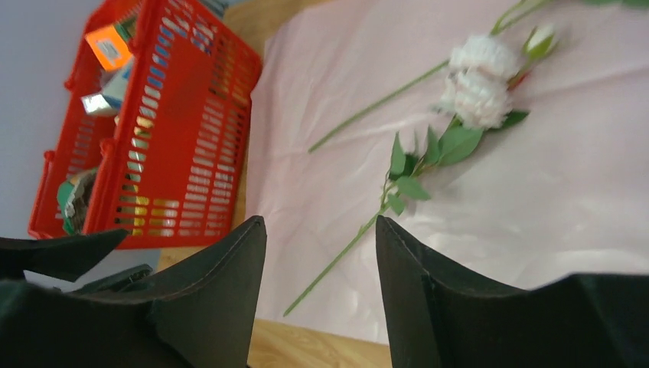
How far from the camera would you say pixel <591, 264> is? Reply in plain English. Pixel <591, 264> appears at a camera distance of 284 millimetres.
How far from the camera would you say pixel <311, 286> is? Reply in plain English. Pixel <311, 286> appears at a camera distance of 466 millimetres.
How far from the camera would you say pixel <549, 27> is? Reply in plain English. Pixel <549, 27> appears at a camera distance of 320 millimetres.
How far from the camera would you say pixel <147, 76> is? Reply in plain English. Pixel <147, 76> appears at a camera distance of 457 millimetres.
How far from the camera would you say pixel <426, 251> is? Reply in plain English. Pixel <426, 251> appears at a camera distance of 97 millimetres.
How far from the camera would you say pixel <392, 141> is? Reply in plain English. Pixel <392, 141> appears at a camera distance of 436 millimetres.
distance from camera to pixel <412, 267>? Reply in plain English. From the look of it, pixel <412, 267> is 87 millimetres from the camera.
